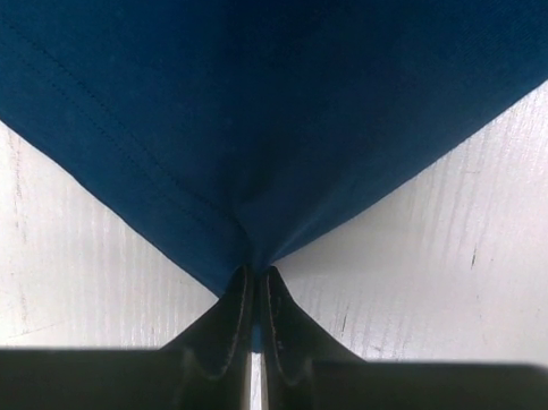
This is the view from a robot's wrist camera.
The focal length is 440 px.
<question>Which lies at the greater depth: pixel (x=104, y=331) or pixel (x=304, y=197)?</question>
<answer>Pixel (x=104, y=331)</answer>
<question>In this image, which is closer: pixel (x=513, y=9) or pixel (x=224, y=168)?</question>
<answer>Pixel (x=513, y=9)</answer>
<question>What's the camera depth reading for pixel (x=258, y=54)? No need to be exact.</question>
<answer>128 mm</answer>
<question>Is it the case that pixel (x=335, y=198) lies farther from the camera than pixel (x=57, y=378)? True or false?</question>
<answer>True</answer>
